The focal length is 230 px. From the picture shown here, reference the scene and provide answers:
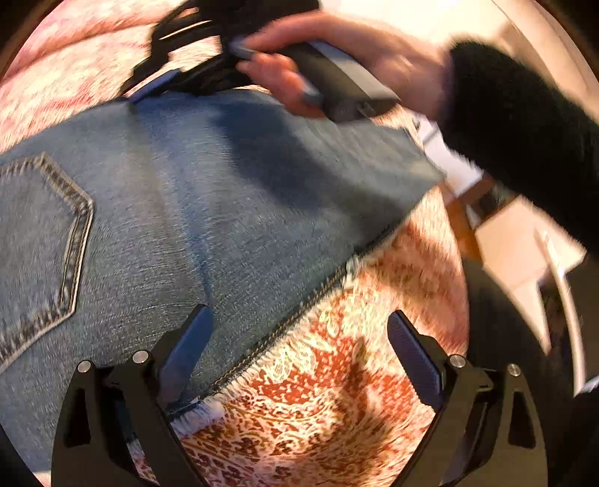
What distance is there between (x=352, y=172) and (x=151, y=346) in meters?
0.227

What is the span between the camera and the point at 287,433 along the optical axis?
8.9 cm

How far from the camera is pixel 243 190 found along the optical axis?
0.483ft

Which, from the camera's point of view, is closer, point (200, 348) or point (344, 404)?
point (200, 348)

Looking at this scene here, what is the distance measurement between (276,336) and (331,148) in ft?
0.664

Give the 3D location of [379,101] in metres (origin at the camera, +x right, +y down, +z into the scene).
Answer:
(0.045, -0.084, 0.103)

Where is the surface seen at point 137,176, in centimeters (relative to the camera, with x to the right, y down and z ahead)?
(-10.0, -4.7, 11.1)

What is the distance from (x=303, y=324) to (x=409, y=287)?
0.342ft

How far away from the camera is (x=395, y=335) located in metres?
0.099

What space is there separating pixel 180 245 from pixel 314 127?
0.206 metres

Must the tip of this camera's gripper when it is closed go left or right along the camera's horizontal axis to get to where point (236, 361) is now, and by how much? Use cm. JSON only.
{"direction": "left", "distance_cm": 3.0}

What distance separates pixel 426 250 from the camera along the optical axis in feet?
0.714

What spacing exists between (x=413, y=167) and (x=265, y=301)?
346 millimetres

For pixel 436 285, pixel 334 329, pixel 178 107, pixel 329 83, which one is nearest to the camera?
pixel 329 83

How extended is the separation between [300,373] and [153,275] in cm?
9.0

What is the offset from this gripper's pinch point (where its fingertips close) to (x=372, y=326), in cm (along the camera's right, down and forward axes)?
(4.9, 1.5, 1.1)

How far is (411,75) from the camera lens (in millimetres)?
108

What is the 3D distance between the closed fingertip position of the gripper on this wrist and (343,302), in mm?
30

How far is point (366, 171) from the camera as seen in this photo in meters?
0.243

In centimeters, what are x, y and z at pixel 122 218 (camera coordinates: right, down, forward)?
(-9.6, -1.8, 9.7)

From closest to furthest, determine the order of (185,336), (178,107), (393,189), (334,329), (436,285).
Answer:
(185,336)
(334,329)
(178,107)
(436,285)
(393,189)

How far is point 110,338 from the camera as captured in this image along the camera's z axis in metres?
0.072

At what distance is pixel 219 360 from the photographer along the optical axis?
9.7 cm

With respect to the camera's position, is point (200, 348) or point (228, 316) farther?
point (228, 316)

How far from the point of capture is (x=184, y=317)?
0.096 metres

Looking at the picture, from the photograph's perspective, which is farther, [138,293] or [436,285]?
[436,285]

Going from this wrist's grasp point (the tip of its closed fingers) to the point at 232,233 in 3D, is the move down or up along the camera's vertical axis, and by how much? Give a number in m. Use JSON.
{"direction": "up", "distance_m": 0.045}
